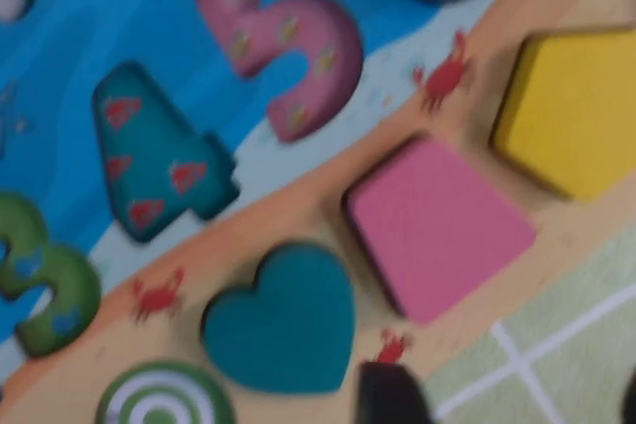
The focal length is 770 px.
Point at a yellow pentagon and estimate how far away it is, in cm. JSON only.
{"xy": [573, 106], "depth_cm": 16.4}
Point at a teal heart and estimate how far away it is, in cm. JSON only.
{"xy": [283, 319], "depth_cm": 18.0}
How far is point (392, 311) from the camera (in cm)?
18.4
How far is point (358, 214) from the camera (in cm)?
17.2
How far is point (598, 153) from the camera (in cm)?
16.6
